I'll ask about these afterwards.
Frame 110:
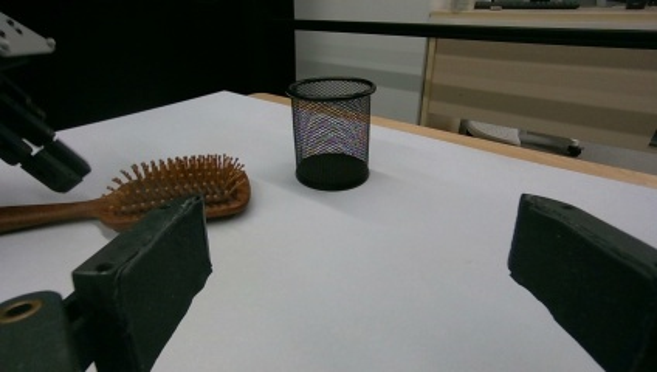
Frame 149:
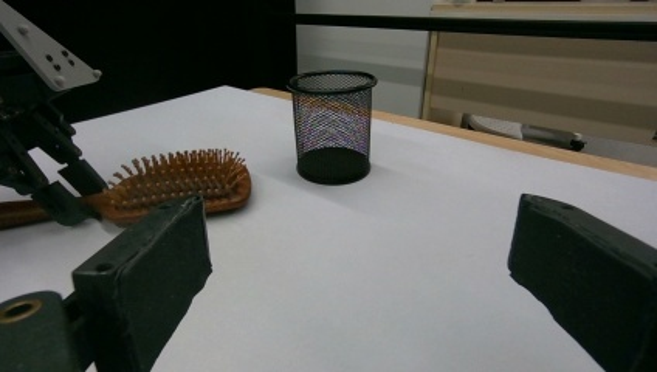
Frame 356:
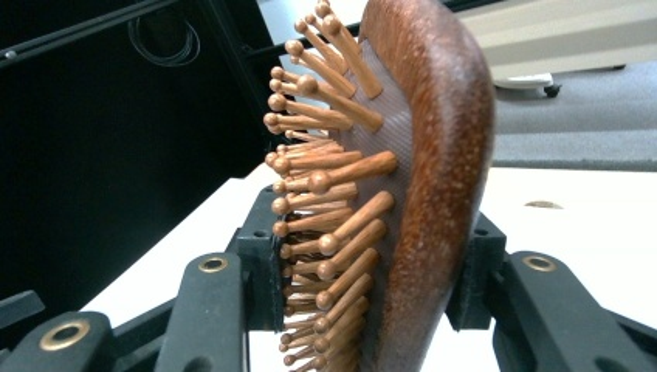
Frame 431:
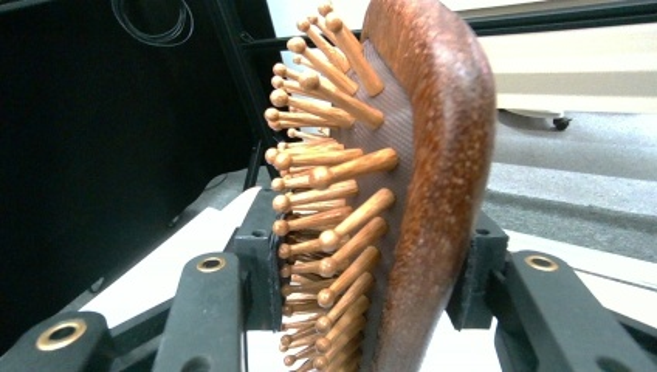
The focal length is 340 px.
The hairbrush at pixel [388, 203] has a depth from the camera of 8 cm.
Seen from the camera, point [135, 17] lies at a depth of 115 cm.
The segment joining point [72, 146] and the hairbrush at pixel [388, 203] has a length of 130 cm.
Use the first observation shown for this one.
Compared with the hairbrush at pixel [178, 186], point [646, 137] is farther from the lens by 80 cm.
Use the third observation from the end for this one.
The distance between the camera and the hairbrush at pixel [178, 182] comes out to 32 cm.
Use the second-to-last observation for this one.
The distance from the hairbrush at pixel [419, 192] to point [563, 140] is 165 cm.
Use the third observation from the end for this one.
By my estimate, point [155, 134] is 48 cm from the camera.
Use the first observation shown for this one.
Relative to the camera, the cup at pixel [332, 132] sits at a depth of 32 cm.
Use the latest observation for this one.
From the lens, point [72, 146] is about 107 cm away.
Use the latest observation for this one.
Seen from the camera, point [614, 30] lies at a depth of 93 cm.
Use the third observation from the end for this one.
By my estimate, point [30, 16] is 102 cm from the camera.
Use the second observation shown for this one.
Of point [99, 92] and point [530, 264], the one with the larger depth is point [99, 92].
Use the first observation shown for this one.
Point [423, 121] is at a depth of 156 cm.
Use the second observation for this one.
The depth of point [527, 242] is 9 cm.
